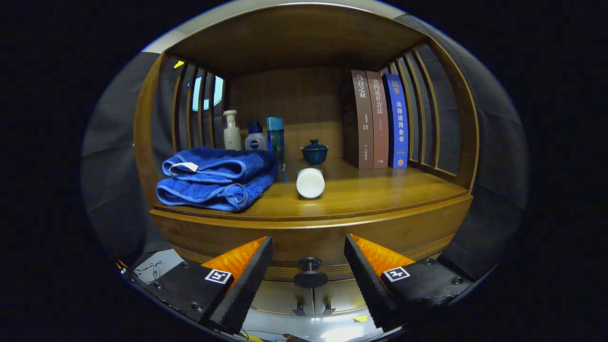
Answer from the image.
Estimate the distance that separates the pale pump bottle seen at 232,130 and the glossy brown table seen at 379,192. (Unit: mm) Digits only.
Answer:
350
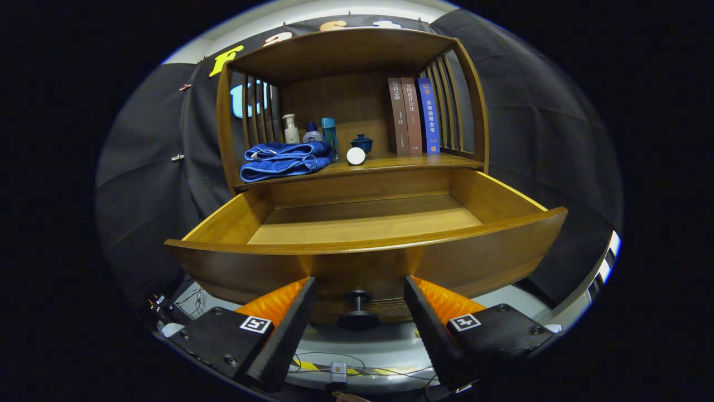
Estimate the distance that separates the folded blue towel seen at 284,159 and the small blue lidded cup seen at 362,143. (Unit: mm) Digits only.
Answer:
251
